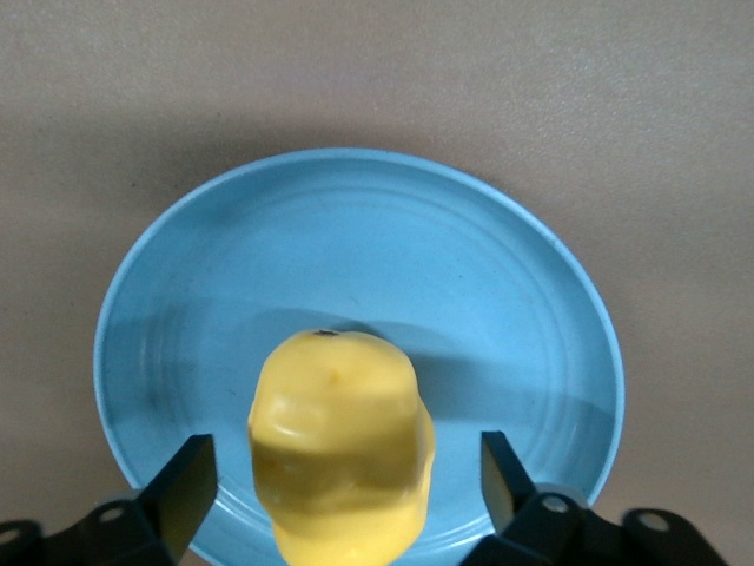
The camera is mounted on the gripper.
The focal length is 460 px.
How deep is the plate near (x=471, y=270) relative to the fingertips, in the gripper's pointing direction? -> 12mm
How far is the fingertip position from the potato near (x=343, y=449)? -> 19mm
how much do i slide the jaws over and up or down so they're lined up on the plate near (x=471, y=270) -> 45mm to the right, then 64mm up
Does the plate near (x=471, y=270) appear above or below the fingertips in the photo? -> above
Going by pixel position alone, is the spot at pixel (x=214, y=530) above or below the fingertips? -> below
